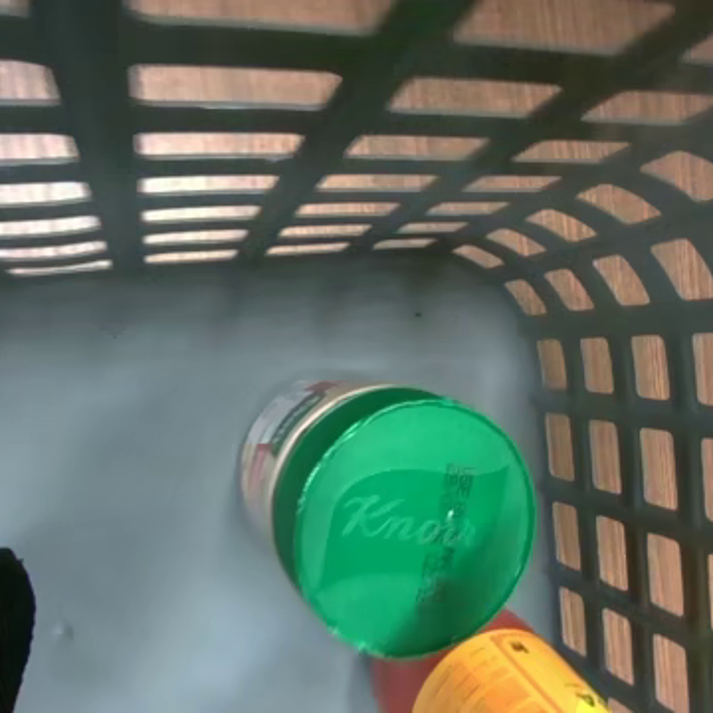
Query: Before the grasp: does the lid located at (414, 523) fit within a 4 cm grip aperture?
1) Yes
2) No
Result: 2
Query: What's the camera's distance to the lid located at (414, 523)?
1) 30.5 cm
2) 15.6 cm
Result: 2
